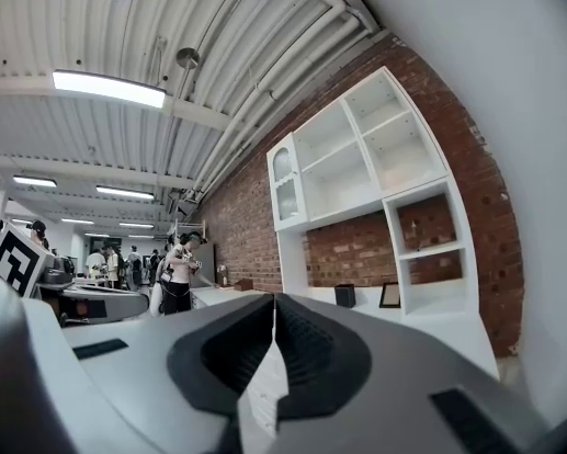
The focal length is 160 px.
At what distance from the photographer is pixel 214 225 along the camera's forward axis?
2907 millimetres

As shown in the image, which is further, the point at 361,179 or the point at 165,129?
the point at 165,129

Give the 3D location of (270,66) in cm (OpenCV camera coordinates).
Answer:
(-10.6, -155.4, 118.2)

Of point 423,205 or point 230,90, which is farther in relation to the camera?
point 230,90

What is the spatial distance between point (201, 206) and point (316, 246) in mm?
3405

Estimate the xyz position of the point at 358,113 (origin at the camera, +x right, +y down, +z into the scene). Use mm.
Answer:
(472, -690, 843)

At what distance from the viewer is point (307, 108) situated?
1325mm

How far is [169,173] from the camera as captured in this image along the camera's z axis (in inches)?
109.79

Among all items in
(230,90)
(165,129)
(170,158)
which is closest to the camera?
(230,90)

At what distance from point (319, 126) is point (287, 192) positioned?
488 millimetres

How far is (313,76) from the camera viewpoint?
1092 millimetres

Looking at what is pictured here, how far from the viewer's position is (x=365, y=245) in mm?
962

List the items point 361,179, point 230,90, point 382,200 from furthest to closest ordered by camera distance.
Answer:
1. point 230,90
2. point 361,179
3. point 382,200

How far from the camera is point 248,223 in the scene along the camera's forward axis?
6.571ft

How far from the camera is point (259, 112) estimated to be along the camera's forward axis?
141.1 cm

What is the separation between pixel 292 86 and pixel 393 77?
3.312ft

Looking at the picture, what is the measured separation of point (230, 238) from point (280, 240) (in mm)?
1452

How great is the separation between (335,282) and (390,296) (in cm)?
43.0

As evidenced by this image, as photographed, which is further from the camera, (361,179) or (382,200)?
(361,179)

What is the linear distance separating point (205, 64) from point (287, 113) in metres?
1.002

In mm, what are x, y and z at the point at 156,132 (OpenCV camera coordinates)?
(-1793, -1318, 1730)

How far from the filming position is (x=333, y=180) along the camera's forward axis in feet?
3.487

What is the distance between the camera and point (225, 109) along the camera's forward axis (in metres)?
1.663
